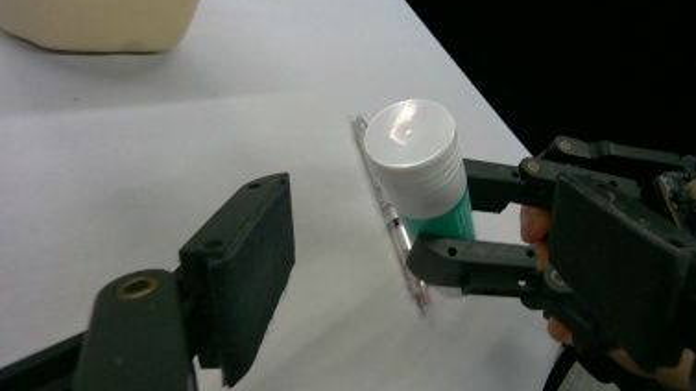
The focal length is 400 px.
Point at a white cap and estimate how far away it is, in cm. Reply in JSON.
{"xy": [412, 144], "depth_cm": 10.6}
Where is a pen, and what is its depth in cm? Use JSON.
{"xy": [420, 294], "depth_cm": 24.1}
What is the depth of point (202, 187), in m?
0.199
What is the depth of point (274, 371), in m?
0.169
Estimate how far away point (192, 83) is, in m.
0.234
